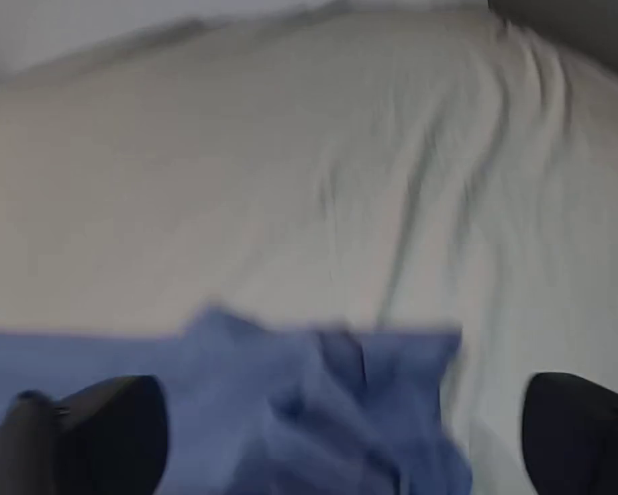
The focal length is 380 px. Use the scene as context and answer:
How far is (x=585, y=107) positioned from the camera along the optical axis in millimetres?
506

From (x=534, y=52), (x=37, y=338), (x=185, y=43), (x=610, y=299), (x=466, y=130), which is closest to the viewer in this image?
(x=610, y=299)

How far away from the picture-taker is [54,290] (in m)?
0.345

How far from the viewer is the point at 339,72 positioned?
26.48 inches

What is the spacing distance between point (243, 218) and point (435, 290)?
8.09 inches

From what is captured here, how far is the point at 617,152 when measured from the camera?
1.334 ft

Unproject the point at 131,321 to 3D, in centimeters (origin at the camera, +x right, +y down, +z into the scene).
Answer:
(-15.7, 6.8, 31.4)

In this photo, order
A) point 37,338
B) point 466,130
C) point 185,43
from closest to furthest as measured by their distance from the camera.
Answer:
point 37,338 → point 466,130 → point 185,43

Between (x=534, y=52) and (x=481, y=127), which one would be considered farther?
(x=534, y=52)

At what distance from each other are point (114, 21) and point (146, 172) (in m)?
1.099

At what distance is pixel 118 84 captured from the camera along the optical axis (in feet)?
2.621

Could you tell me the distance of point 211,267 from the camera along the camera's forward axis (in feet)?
1.150

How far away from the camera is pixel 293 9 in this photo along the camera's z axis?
44.81 inches

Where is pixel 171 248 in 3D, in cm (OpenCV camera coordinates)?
(-14.0, 0.4, 37.4)

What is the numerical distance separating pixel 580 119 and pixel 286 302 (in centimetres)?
53.5

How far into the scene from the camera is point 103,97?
75.0cm

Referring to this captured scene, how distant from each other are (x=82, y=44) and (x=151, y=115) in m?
0.989

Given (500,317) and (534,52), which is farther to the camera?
(534,52)

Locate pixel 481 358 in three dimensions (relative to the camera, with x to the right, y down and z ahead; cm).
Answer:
(12.4, 8.5, 25.5)

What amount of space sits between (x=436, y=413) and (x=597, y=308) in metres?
0.175

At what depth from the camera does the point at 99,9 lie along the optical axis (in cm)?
109.7

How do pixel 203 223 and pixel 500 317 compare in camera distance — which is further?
pixel 203 223

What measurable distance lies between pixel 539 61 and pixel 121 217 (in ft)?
2.833
